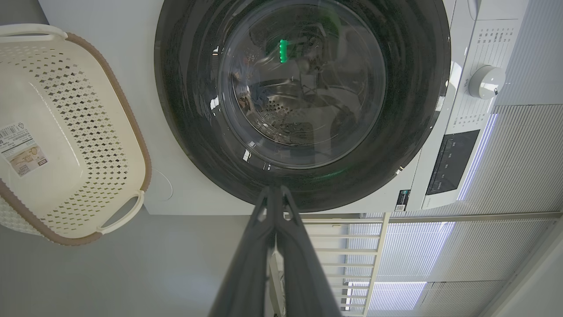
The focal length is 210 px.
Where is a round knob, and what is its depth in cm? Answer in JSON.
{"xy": [486, 81], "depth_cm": 31.0}
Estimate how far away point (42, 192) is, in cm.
35.3
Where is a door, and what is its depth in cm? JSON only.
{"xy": [303, 101], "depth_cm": 41.4}
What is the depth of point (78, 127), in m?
0.400
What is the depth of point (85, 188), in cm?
40.9
